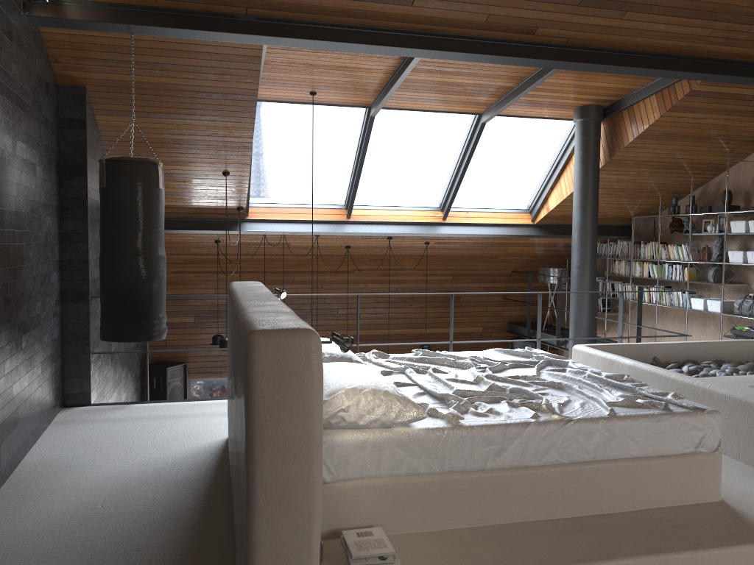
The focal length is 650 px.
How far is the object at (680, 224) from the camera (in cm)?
831.4
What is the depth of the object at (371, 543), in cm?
247.2
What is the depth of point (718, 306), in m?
7.548
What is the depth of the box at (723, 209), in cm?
759.1
